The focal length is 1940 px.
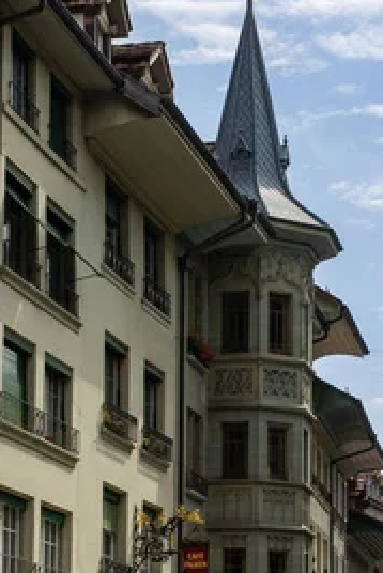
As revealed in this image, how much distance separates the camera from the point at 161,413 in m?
40.4

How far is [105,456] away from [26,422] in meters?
4.38

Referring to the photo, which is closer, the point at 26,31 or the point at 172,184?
the point at 26,31

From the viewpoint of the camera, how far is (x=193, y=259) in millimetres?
44053

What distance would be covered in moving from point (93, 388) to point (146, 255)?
540 cm

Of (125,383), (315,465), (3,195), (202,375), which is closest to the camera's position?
(3,195)

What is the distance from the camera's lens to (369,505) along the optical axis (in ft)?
229

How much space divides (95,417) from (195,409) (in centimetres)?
840

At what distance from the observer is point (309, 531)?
45037 mm

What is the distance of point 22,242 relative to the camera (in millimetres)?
31905

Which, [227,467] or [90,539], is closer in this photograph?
[90,539]

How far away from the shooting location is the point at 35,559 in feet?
103

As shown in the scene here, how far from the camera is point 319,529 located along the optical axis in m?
53.4

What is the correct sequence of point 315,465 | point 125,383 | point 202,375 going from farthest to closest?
point 315,465, point 202,375, point 125,383

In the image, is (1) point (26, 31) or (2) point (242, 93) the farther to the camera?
(2) point (242, 93)

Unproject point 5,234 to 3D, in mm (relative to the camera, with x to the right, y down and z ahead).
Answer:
(-2966, -834, 31049)

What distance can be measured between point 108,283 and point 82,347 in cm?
212

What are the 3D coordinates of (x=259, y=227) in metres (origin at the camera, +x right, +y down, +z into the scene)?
(1.55, -1.33, 44.03)

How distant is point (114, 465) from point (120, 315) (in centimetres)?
287

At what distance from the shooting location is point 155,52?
4035cm

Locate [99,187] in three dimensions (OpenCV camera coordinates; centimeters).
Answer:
(-170, -183, 3597)

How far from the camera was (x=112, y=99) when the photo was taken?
35046 millimetres

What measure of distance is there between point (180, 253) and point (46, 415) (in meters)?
10.6
